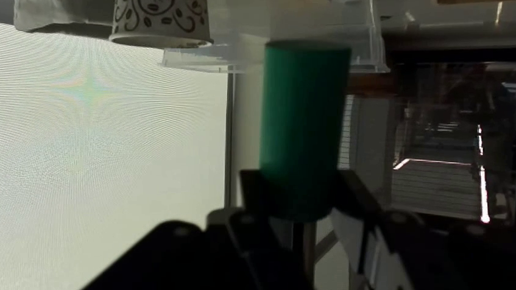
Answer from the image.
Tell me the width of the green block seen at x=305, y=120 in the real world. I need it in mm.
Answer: About 27 millimeters.
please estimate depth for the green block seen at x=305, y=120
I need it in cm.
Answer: The camera is 14.4 centimeters from the green block seen at x=305, y=120.
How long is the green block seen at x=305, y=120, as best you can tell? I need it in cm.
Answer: It's about 5.9 centimeters long.
